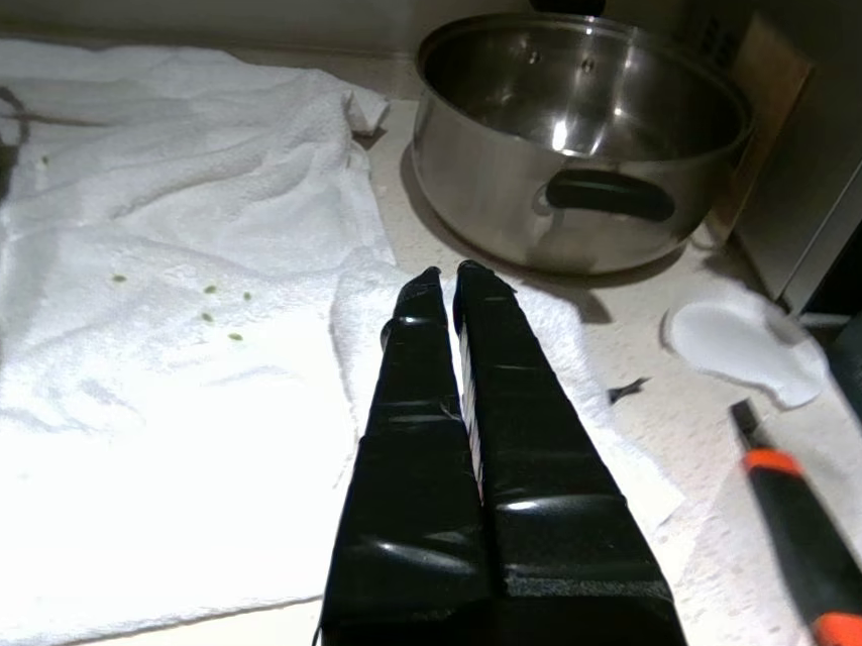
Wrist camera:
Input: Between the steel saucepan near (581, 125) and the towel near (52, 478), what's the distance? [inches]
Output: 19.6 inches
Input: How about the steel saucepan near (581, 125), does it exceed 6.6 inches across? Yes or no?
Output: Yes
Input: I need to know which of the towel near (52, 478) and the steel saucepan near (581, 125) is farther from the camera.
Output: The steel saucepan
